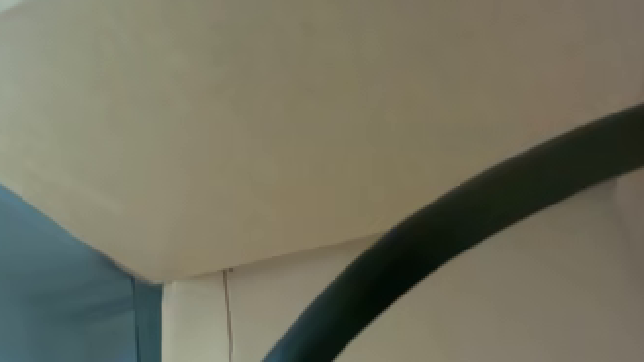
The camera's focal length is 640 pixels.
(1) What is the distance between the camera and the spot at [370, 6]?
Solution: 60.1 cm.
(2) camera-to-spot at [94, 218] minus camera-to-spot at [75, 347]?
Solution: -276.9 cm.
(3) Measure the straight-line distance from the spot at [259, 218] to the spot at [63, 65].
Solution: 39.8 cm.
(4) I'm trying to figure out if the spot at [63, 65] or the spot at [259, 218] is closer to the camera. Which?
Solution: The spot at [63, 65].
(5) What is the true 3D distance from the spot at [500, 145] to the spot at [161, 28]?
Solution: 46.8 cm.
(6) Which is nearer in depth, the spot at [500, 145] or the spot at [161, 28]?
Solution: The spot at [161, 28].
